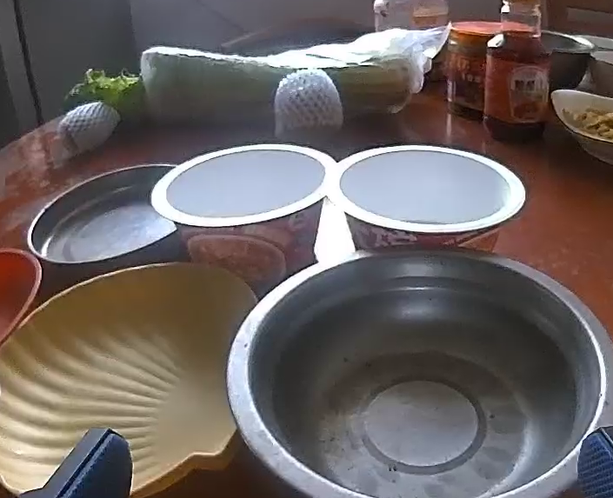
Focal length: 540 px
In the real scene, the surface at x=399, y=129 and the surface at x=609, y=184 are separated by 8.3 inches, point to point.
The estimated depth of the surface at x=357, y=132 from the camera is 20.2 inches.
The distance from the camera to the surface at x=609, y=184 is 15.4 inches.
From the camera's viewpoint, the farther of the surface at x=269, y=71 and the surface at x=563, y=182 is the surface at x=269, y=71.
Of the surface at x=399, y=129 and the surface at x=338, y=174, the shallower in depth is the surface at x=338, y=174.
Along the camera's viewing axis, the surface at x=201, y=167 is 13.4 inches out.
